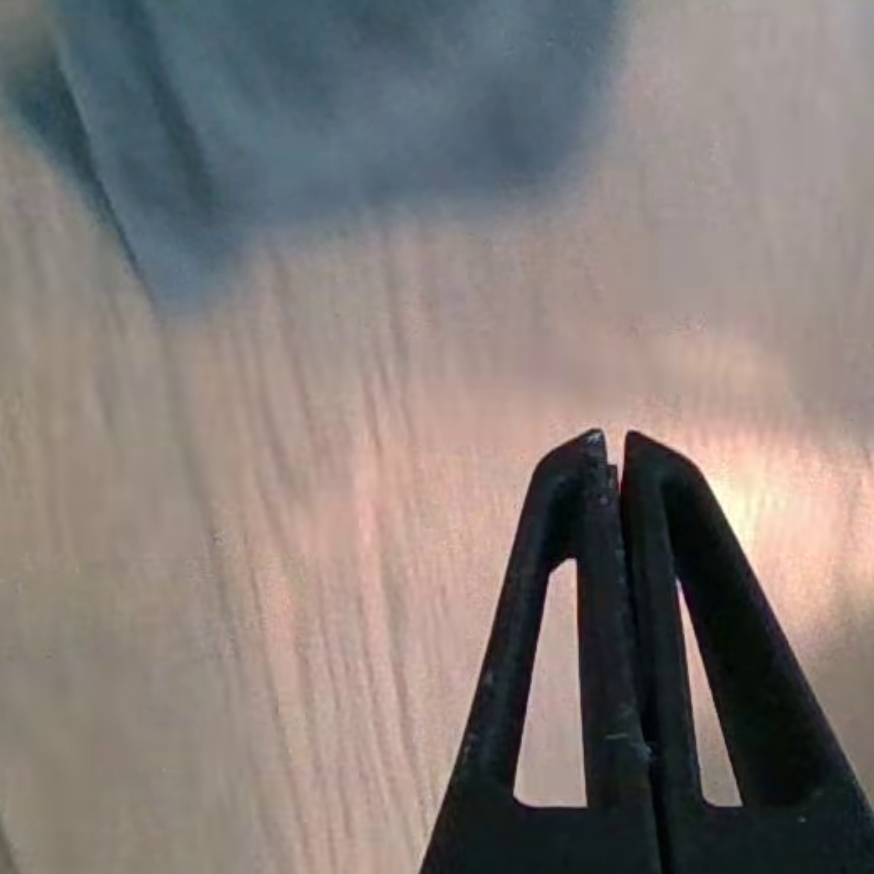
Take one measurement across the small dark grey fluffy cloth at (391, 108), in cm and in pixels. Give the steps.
Physical size ≈ 17.3 cm
Endpoints: (15, 108), (598, 108)
Size in the image = 598 − 15 = 583 px
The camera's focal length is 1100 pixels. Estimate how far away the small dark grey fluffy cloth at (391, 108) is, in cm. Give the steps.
Distance = focal length × physical size / size in the image = 1100 × 17.3 / 583 = 32.6 cm
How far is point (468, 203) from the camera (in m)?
0.345
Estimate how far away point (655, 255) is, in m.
0.355
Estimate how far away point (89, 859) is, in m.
0.507
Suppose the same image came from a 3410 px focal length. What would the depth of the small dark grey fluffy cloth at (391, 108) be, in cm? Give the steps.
Distance = focal length × physical size / size in the image = 3410 × 17.3 / 583 = 101.2 cm
